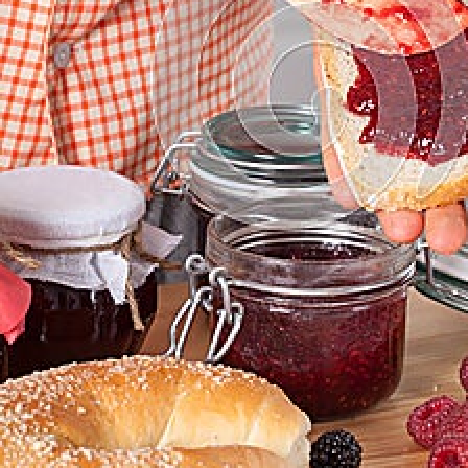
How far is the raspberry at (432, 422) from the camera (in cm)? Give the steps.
Opposite edges: (450, 396), (417, 445)
Real span: about 2.4 cm
Span in pixels = sqrt((450 - 417)^2 + (445 - 396)^2) = 59 px
Focal length: about 2450 px
Depth = focal length * real span / span in pixels = 2450 * 2.4 / 59 = 99.7 cm
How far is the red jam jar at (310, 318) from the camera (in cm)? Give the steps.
Opposite edges: (205, 258), (415, 258)
Real span: about 8.9 cm
Span in pixels = 415 - 205 = 210 px
Depth = focal length * real span / span in pixels = 2450 * 8.9 / 210 = 103.8 cm
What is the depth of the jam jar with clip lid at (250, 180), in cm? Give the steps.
Opposite edges: (146, 207), (312, 119)
Real span: about 8.5 cm
Span in pixels = sqrt((312 - 146)^2 + (207 - 119)^2) = 188 px
Depth = focal length * real span / span in pixels = 2450 * 8.5 / 188 = 110.8 cm
